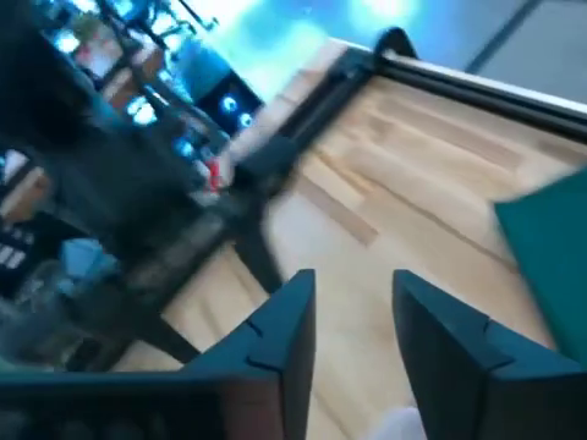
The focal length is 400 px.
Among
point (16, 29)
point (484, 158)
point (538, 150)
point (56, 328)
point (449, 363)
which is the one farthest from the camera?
point (484, 158)

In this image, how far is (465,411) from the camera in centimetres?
6.4

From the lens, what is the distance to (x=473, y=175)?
0.40 m

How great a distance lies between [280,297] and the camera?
0.283 ft

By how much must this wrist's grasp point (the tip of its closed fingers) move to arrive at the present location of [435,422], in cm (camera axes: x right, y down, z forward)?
(0.9, 2.2, -3.1)

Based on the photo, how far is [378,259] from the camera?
0.42 metres

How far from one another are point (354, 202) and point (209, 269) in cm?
24.2

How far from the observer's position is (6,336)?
7.93 inches

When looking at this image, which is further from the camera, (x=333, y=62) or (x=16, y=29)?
(x=333, y=62)

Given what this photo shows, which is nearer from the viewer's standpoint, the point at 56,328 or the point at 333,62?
the point at 56,328

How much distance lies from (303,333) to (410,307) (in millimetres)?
29

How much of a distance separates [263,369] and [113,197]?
17.9 centimetres

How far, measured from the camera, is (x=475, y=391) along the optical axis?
0.06 m

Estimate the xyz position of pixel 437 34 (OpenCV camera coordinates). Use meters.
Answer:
(0.640, -0.824, 1.717)

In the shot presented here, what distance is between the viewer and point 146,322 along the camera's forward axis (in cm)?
21.5

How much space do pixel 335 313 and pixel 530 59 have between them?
1.36 metres

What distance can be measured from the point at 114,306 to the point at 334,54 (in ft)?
1.88

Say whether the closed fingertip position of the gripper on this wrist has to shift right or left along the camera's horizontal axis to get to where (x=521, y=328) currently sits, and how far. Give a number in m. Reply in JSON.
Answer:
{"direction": "right", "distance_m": 0.166}

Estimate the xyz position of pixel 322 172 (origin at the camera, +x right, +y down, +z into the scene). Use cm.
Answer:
(4.1, -6.5, 55.0)

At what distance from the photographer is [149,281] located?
219 mm

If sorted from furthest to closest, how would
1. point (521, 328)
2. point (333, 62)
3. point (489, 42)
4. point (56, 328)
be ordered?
point (489, 42) > point (333, 62) > point (521, 328) > point (56, 328)

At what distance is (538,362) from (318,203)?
468 mm

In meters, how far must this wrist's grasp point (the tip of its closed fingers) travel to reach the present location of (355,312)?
0.32

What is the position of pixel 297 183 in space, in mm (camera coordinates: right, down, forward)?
(7, -51, 569)

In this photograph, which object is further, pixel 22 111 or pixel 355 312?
pixel 355 312

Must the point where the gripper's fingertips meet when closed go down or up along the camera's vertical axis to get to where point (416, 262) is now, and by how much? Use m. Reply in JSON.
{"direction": "down", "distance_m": 0.024}

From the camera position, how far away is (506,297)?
327mm
